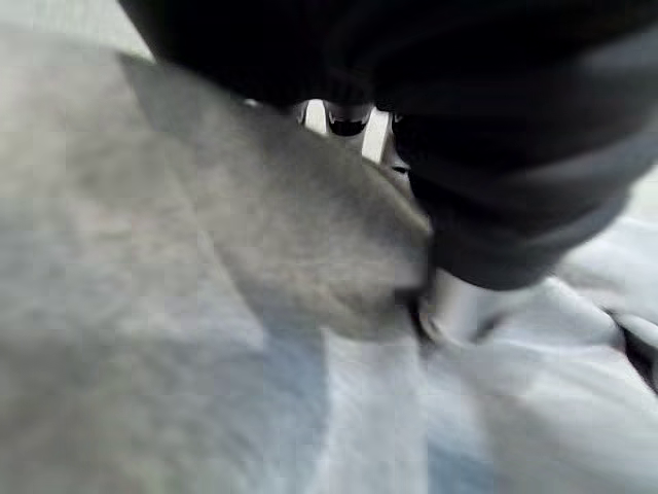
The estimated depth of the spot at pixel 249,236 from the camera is 0.081 m.
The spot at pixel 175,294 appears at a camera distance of 0.068 m.
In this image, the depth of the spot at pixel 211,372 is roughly 0.065 m.
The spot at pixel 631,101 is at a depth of 0.045 m.
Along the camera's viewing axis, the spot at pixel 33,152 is 0.062 m out.
